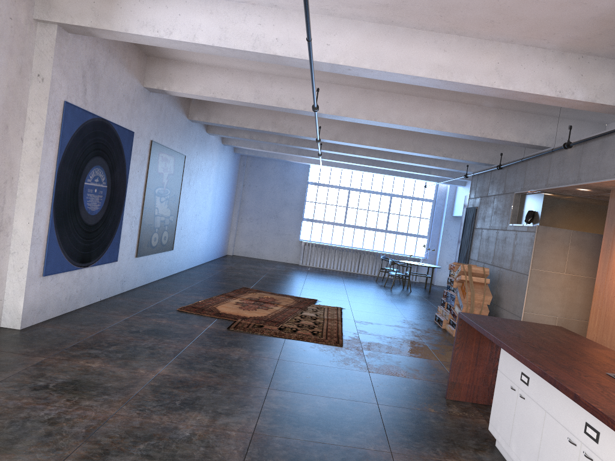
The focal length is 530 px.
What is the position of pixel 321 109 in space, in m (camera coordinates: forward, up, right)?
(8.76, 2.19, -0.14)

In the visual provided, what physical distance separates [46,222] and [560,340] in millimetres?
5775

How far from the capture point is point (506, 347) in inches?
168

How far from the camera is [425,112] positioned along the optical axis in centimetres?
878

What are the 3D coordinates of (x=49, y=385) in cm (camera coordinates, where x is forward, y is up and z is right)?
(457, -123, -241)

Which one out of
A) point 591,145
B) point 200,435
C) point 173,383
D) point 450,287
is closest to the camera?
point 200,435

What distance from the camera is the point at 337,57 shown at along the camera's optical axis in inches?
231

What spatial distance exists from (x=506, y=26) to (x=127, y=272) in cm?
710

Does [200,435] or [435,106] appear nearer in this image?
[200,435]

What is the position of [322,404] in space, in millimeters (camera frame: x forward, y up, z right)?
(5077, -1549, -74)

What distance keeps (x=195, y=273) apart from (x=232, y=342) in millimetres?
6311

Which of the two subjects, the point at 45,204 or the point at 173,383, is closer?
the point at 173,383

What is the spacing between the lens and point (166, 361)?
5686 mm

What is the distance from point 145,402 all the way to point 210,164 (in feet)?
34.4

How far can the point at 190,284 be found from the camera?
11.1 meters

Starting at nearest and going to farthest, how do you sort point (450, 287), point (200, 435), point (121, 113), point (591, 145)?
point (200, 435) → point (591, 145) → point (121, 113) → point (450, 287)

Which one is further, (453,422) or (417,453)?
(453,422)

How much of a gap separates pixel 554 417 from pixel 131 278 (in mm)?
7782

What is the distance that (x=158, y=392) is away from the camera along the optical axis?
4.78m

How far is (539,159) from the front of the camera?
8712 millimetres

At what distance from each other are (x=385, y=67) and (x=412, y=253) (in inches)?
542

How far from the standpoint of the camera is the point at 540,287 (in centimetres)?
846

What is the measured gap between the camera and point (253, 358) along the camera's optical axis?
6.31 meters
